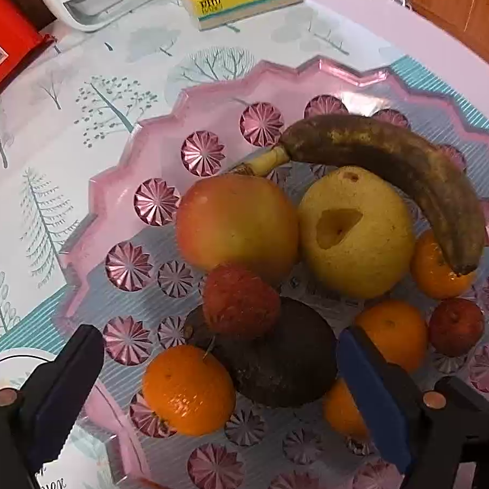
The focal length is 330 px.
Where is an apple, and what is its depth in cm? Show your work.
Position in the image: (237, 223)
Opposite edges: (176, 213), (299, 237)
Apparent size = sqrt((299 - 176)^2 + (237 - 213)^2) = 125 px
Actual size: about 6.1 cm
Distance from the camera = focal length * actual size / apparent size = 330 * 6.1 / 125 = 16.1 cm
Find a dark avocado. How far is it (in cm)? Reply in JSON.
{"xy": [278, 362], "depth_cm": 14.1}
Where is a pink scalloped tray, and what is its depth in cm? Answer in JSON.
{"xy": [115, 199], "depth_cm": 18.6}
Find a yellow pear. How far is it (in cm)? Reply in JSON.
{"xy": [357, 234], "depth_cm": 15.0}
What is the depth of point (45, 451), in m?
0.064
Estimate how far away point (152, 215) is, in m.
0.198
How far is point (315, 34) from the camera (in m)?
0.288
